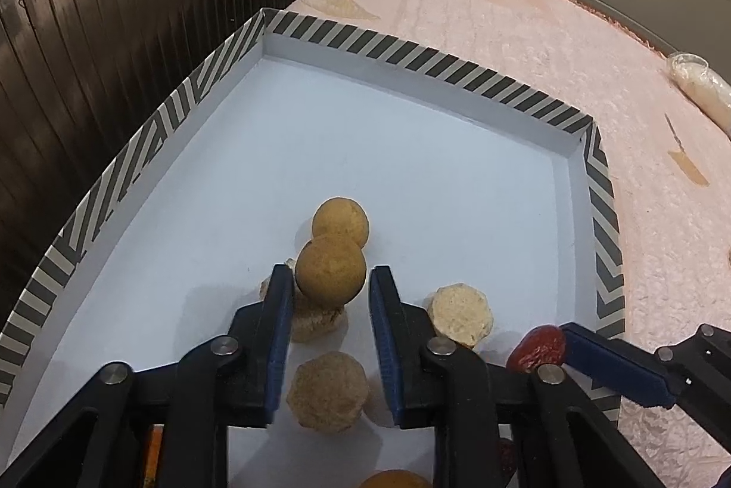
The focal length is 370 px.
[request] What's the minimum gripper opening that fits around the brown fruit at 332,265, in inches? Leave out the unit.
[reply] 0.9
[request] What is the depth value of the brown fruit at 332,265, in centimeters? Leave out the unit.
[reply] 11.2
